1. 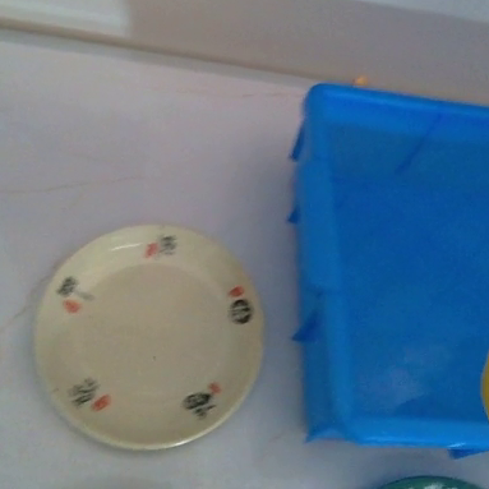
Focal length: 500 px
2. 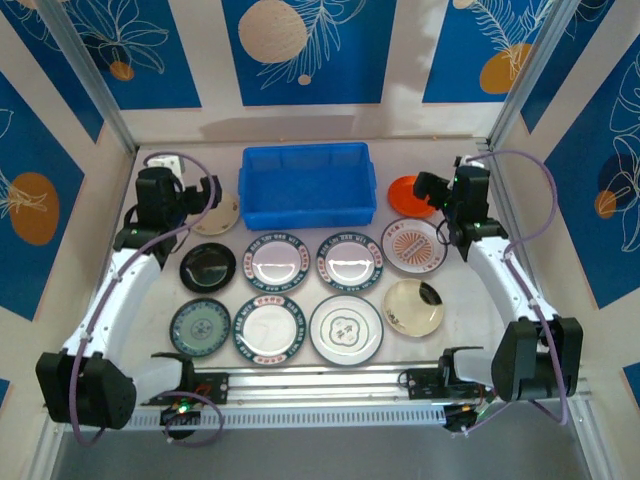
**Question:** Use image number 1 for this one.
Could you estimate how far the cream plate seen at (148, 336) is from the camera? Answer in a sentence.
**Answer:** From the lens, the cream plate seen at (148, 336) is about 13.5 in away.

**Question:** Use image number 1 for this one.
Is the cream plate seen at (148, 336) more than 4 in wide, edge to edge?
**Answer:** yes

